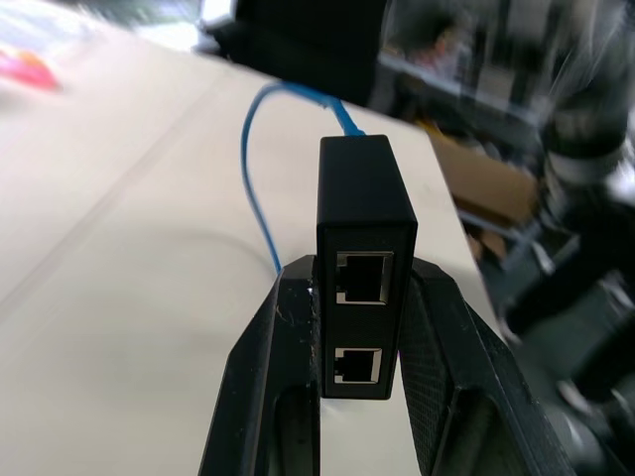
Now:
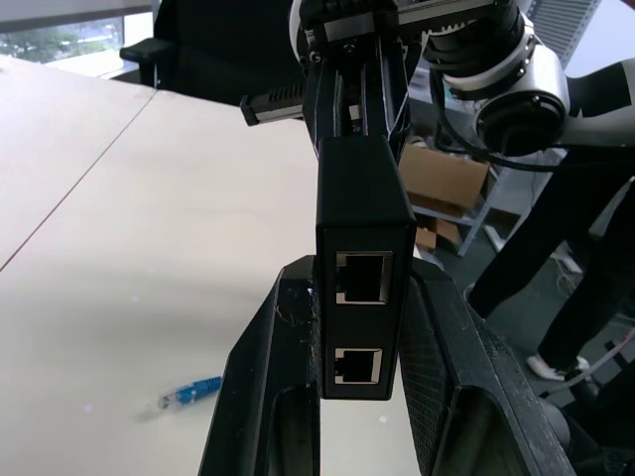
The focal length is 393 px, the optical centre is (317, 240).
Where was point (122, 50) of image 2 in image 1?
[203, 25]
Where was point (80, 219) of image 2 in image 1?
[163, 180]
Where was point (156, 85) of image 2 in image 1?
[231, 61]
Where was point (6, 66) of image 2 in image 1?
[105, 35]
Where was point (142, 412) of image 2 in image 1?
[209, 356]
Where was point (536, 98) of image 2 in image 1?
moved
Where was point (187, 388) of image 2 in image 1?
hidden
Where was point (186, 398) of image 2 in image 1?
hidden
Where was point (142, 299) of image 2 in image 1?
[213, 259]
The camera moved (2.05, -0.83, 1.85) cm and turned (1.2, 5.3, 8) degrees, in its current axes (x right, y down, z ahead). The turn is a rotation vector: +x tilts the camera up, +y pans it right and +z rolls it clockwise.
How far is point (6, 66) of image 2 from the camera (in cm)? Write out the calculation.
In image 1: (105, 35)
Lens distortion: too large to triangulate
Depth by eye ≈ 54.4 cm
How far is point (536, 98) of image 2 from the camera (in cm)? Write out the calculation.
In image 1: it moved, so can't triangulate
Depth by eye ≈ 24.9 cm
